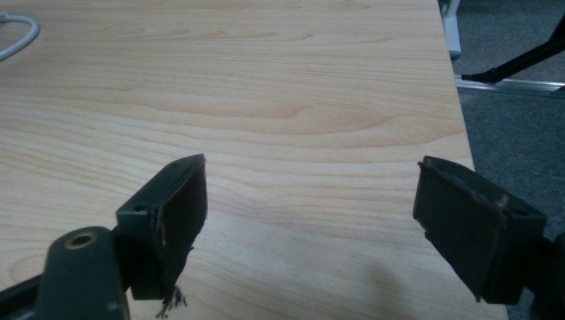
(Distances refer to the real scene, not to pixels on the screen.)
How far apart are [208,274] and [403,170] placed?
0.346ft

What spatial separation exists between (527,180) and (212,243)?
103.1 centimetres

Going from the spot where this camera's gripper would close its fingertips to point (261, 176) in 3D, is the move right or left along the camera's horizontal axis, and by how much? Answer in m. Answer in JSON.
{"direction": "left", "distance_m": 0.019}

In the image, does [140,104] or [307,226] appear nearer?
[307,226]

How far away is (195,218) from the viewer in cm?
8.7

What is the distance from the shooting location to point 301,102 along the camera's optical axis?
191 millimetres

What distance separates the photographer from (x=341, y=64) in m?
0.22

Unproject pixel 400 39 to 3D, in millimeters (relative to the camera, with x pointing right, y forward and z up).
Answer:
(96, 235, 98)

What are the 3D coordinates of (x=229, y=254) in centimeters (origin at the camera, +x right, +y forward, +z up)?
(-2.3, 12.6, -4.1)

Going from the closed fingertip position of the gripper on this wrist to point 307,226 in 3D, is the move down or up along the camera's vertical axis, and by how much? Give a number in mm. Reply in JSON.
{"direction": "down", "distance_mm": 24}

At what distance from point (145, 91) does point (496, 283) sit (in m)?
0.23

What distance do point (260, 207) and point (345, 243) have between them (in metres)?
0.04

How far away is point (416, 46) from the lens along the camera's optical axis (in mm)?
225

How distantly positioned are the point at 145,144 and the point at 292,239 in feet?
0.36

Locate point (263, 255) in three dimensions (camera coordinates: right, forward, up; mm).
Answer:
(-8, 124, -41)

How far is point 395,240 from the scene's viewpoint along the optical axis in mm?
124

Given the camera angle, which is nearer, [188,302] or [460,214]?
[460,214]

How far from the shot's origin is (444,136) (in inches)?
6.31

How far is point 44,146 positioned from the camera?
183 millimetres

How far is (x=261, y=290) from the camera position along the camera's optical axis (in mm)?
115

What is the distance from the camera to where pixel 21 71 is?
250 mm

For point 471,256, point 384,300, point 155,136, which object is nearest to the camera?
point 471,256

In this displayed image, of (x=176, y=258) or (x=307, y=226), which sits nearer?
(x=176, y=258)

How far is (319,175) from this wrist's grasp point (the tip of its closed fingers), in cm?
3.9

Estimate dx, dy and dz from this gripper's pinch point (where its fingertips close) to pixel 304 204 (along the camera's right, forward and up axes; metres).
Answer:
(0.002, 0.027, -0.015)

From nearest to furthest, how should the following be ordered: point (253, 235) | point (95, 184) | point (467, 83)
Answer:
1. point (253, 235)
2. point (95, 184)
3. point (467, 83)

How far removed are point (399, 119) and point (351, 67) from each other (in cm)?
6.3
